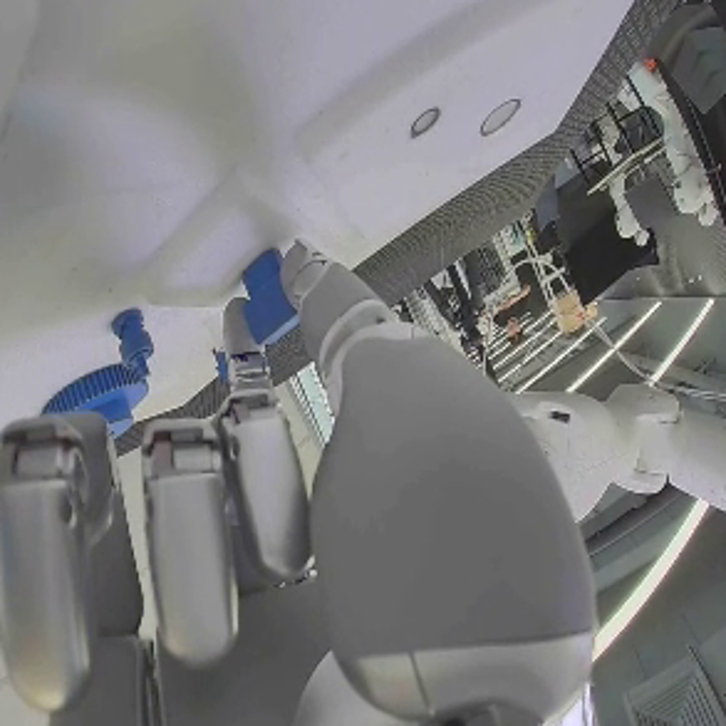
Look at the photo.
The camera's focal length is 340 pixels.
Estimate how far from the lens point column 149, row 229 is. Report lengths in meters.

0.083 m

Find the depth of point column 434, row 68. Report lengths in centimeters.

8.8 cm

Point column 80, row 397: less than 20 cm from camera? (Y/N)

Y

